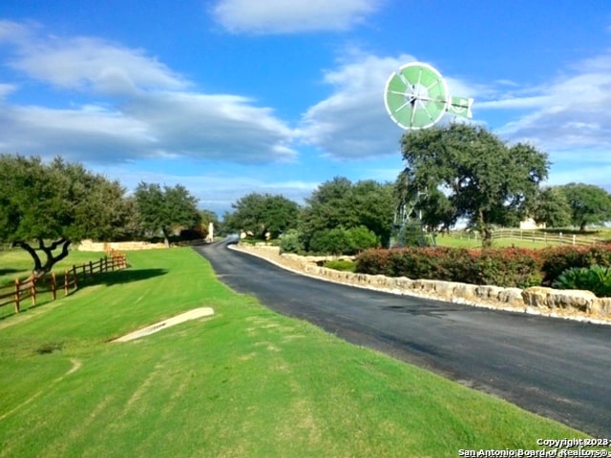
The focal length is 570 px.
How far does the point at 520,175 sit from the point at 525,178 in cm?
79

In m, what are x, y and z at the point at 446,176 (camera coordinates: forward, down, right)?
(37.00, -3.43, 9.12)

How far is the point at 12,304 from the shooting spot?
2639 cm

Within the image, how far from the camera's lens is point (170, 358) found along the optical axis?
10.6 meters

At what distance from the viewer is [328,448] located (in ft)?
16.4

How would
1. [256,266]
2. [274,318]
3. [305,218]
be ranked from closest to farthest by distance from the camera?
[274,318]
[256,266]
[305,218]

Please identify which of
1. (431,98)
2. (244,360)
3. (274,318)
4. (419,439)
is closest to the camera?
(419,439)

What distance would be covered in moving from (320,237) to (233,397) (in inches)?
1656

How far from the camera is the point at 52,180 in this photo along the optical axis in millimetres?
33000

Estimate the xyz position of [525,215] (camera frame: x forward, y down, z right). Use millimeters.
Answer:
(38188, -925, 14711)

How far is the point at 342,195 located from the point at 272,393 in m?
56.4

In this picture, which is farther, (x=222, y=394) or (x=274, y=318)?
(x=274, y=318)

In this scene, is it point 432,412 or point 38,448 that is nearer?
point 432,412

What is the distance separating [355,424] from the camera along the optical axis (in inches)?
215

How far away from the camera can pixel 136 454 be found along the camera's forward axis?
581 cm

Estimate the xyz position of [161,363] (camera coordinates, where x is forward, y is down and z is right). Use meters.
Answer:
(10.28, 2.41, -2.59)

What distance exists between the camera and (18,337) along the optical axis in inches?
727

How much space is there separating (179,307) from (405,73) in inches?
851

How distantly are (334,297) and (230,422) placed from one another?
14.9 metres

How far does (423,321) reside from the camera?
1359cm

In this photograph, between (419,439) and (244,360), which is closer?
(419,439)

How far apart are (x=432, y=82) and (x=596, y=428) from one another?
3162cm

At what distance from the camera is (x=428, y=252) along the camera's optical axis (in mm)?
23078
